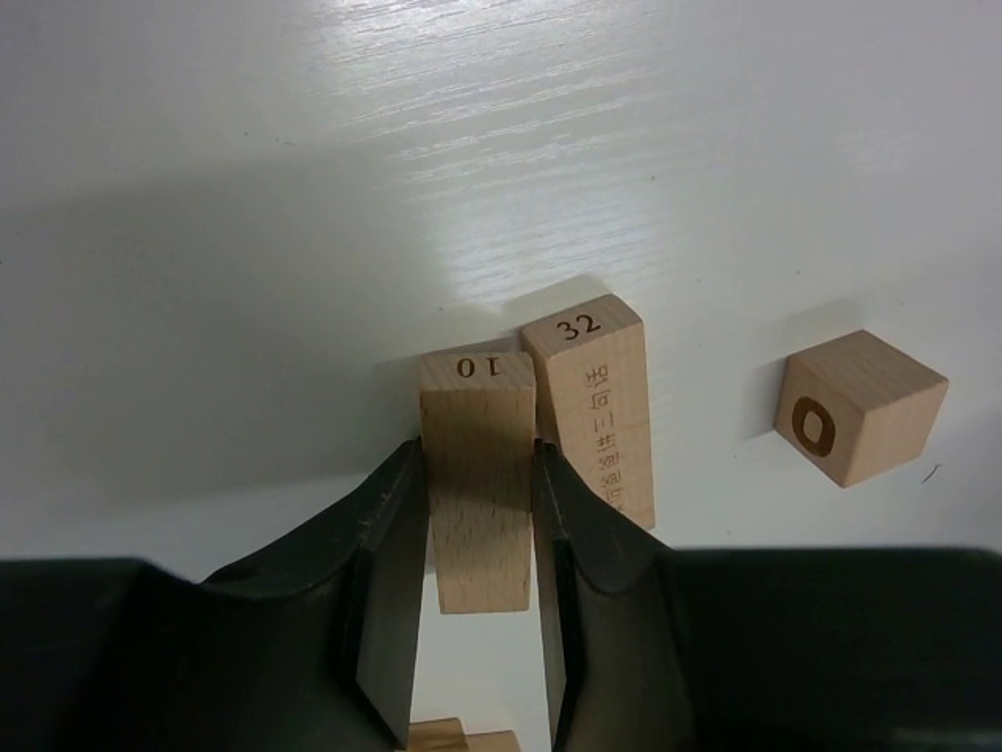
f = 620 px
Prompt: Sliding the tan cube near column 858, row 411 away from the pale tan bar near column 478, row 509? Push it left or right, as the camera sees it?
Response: Right

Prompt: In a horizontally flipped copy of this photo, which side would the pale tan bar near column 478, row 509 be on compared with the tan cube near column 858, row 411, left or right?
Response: Right

